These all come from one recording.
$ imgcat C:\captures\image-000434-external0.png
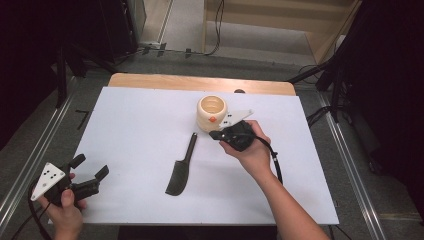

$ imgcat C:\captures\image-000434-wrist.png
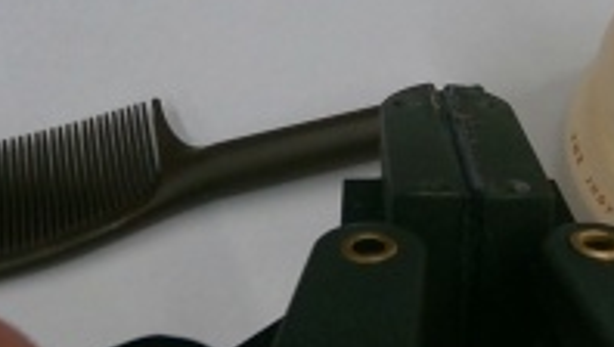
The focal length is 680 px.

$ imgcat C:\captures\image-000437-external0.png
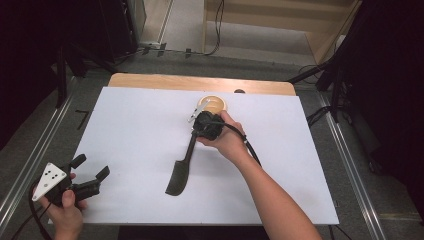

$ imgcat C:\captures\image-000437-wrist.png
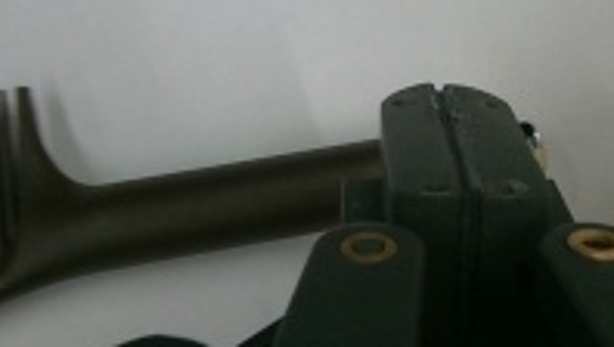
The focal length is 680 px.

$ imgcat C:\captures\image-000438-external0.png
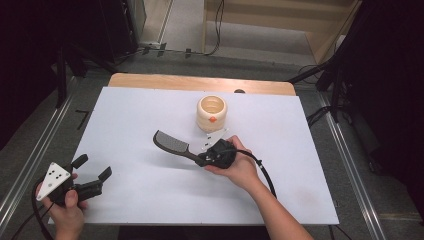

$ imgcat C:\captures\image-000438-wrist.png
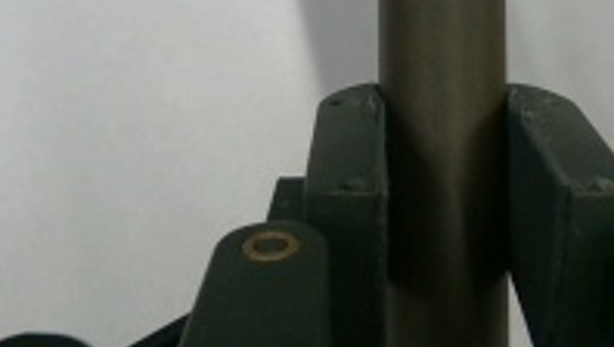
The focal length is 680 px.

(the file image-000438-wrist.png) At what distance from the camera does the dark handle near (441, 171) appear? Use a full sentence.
The estimated depth of the dark handle near (441, 171) from the camera is 90mm.
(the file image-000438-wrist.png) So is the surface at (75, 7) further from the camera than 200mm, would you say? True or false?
false
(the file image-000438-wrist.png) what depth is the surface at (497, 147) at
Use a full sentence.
From where the picture was taken, the surface at (497, 147) is about 92mm away.
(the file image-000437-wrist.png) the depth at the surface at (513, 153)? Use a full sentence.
In camera coordinates, the surface at (513, 153) has a depth of 87mm.
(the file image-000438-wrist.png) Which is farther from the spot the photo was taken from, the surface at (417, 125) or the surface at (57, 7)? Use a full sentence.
Of the surface at (417, 125) and the surface at (57, 7), the one with the larger depth is the surface at (57, 7).
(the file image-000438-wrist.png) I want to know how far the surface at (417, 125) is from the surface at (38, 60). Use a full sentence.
The actual distance between the surface at (417, 125) and the surface at (38, 60) is close to 104mm.
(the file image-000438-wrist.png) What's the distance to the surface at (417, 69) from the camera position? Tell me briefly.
The surface at (417, 69) sits 90mm from the camera.
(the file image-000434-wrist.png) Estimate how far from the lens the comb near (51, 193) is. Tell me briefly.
The comb near (51, 193) lies at roughly 234mm from the camera.
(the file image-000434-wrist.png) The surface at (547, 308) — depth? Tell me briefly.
The surface at (547, 308) lies at roughly 71mm from the camera.
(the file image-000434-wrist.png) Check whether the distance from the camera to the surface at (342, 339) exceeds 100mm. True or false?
false
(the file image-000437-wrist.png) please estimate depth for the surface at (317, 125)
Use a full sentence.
From where the picture was taken, the surface at (317, 125) is about 167mm away.
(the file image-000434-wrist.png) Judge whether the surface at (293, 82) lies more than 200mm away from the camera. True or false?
true
